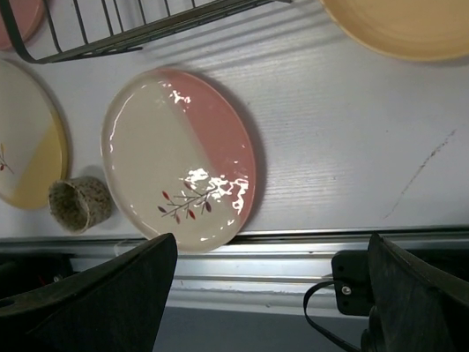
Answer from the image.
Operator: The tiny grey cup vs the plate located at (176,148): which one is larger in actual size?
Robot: The plate
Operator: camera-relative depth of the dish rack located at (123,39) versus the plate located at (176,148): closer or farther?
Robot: Closer
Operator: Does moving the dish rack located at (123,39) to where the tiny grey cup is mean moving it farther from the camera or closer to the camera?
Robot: Farther
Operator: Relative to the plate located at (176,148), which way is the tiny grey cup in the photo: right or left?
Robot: Left
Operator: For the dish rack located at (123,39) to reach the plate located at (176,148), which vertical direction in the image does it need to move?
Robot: Down
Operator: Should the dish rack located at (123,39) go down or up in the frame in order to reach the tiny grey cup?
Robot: Down
